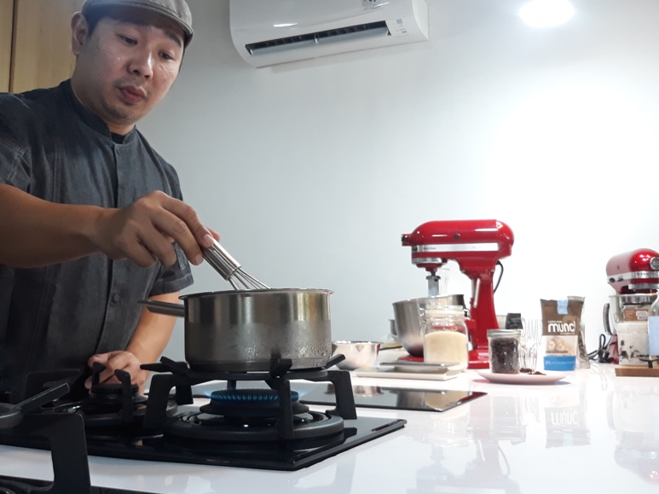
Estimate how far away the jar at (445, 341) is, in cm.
176.0
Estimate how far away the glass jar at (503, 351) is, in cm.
142.0
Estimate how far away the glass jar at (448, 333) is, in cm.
176.0
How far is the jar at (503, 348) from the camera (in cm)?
142.0
